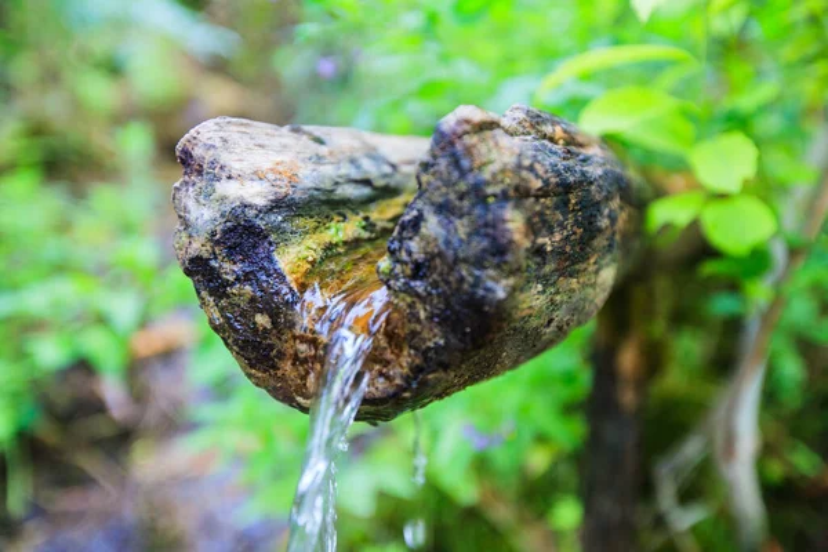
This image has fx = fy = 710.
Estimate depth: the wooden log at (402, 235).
9.2 in
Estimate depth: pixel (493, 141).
8.8 in
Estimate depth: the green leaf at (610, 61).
11.3 in
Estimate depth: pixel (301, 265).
10.3 in
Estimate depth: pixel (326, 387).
9.9 in
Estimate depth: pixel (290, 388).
10.4 in
